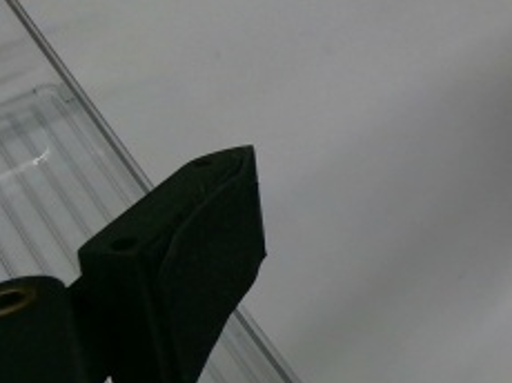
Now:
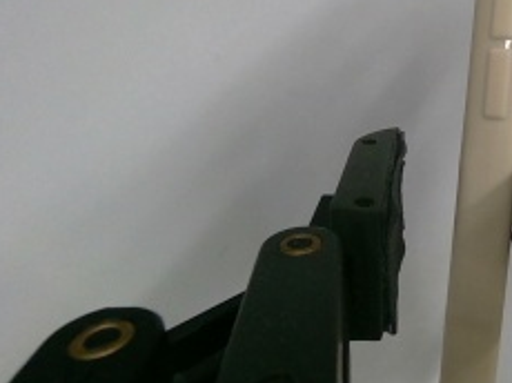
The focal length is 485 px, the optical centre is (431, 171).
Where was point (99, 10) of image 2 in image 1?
[383, 86]
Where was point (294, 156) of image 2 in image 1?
out of view
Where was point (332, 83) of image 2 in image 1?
out of view
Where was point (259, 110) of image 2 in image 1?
[489, 174]
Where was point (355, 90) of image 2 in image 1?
out of view
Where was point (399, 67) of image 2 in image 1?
out of view
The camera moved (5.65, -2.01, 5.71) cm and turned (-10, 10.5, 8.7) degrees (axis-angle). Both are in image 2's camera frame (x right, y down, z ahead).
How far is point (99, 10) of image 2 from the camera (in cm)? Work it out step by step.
In image 1: (383, 86)
Lens distortion: small
With the camera's turn undone = (383, 86) rotated by (10, -10.5, -8.7) degrees = (266, 6)
Parallax in x = 266 - 99 = 167 px
Pixels from centre = 266 - 431 = -165 px
Depth = (focal length × move right - pixels from centre × move ahead) / parallax = (485 × 5.65 - (-165) × 5.71) / 167 = (2740.25 - (-942.15)) / 167 = 3682.4 / 167 = 22.1 cm
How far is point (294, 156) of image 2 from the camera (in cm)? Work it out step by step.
In image 1: out of view, so can't triangulate
Depth ≈ 21.3 cm
